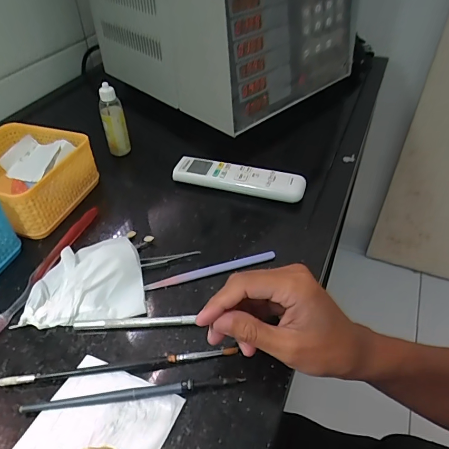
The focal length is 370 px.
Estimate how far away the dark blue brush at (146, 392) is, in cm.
29.0
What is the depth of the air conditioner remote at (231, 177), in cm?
51.2
